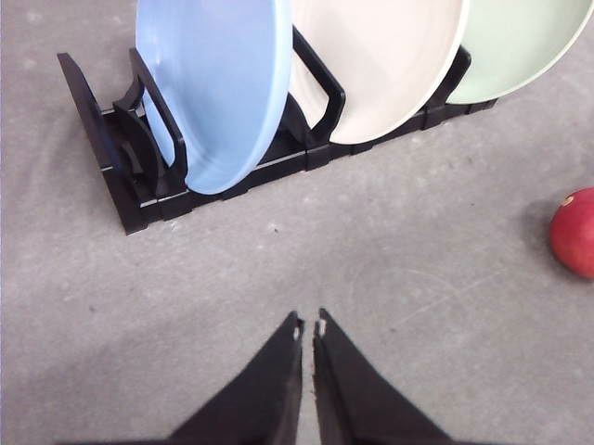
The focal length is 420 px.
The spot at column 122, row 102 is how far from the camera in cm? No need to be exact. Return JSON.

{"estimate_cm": 36}

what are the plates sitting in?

A black dish rack

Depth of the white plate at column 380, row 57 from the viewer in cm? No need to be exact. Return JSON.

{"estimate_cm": 36}

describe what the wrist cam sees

A black rack at the top holds three pastel plates, one blue, one cream and one green, on a mottled grey surface. A round red fruit is partly cut off at the right edge. The dark gripper tips come in from the bottom of the frame.

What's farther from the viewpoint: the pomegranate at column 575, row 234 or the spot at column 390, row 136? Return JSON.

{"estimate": "spot at column 390, row 136"}

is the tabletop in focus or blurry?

Mostly in focus

